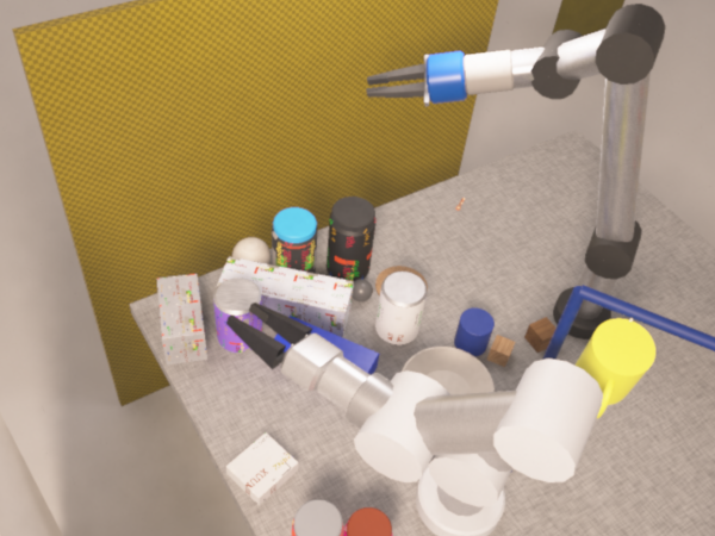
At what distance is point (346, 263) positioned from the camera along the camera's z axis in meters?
1.365

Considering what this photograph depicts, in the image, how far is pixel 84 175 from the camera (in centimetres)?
153.7

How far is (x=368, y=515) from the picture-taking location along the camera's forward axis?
1.009m

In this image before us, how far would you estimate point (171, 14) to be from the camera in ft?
4.594

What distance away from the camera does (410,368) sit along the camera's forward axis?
128.0 centimetres

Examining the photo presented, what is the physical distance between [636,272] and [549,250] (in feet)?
0.537

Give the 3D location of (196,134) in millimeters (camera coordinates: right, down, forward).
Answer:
(-328, -272, 1618)

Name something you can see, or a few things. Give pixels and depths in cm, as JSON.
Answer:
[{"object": "block", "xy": [501, 350], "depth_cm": 130.0}, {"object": "ball", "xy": [361, 291], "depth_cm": 135.8}, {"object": "box", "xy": [262, 468], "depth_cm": 113.9}]

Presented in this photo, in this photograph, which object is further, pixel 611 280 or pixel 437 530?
pixel 611 280

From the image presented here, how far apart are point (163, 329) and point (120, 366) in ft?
2.776

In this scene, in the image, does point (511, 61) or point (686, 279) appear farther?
point (686, 279)

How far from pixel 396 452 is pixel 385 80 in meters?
0.588

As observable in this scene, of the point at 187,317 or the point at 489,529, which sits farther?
the point at 187,317

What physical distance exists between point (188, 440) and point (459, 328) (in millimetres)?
1047

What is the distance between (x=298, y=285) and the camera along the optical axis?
1310 millimetres

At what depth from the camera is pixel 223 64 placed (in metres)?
1.536

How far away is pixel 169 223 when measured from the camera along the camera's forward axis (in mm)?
1752

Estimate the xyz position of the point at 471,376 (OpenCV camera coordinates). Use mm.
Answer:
(185, 177, 1290)
